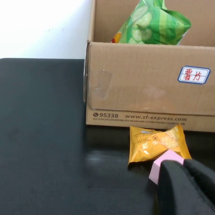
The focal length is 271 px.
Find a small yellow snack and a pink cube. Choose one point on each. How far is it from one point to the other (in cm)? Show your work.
Small yellow snack: pixel (156, 142), depth ~ 40.7 cm
Pink cube: pixel (170, 155), depth ~ 38.1 cm
Difference across the image ~ 2.0 cm
Depth difference = 40.7 - 38.1 = 2.6 cm
Distance = sqrt(difference across the image**2 + depth difference**2) = sqrt(2.0**2 + 2.6**2) = 3.3 cm
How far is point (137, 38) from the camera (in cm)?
46.1
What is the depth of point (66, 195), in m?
0.37
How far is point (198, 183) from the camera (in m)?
0.09
